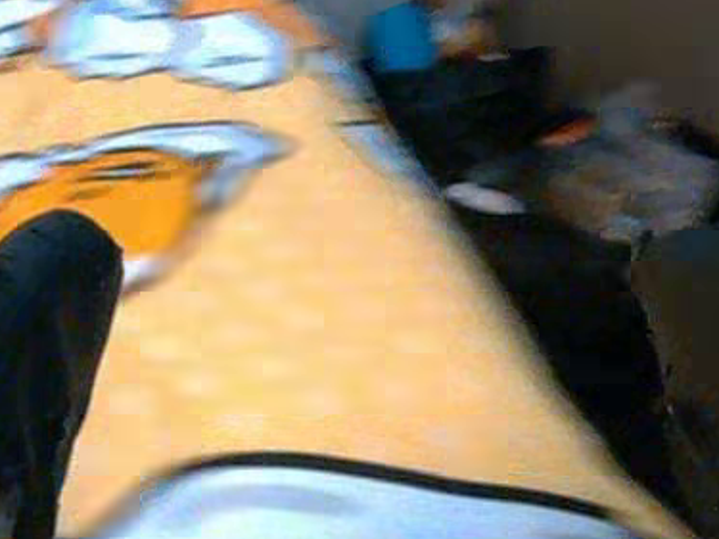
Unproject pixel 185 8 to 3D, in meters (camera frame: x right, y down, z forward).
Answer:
(-0.142, -0.211, 0.613)

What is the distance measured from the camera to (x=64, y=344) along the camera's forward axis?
81mm

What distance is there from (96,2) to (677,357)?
0.637 m

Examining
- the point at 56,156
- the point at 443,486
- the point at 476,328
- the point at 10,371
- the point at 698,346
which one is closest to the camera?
the point at 10,371

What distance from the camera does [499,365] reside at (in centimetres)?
31.2

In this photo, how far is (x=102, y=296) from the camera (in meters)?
0.095

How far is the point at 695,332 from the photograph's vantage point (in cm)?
9.3

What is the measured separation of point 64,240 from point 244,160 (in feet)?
1.097

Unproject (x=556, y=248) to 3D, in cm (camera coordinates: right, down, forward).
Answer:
(21.1, -2.4, 85.2)

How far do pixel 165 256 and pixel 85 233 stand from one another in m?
0.259

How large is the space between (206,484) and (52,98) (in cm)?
32.1

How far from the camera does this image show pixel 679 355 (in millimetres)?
97

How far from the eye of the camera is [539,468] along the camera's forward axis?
27.9 cm

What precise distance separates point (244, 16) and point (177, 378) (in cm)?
38.9

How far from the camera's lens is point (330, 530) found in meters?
0.253

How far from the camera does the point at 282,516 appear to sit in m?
0.255

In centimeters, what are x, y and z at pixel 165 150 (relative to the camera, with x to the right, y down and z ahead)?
(-10.7, -6.5, 42.4)

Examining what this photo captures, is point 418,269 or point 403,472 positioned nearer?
point 403,472

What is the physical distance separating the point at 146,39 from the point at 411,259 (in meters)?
0.319

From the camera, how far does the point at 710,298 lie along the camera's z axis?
3.53 inches

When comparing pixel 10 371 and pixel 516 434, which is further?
pixel 516 434

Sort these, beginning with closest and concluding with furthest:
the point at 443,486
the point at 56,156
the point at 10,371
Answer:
the point at 10,371, the point at 443,486, the point at 56,156
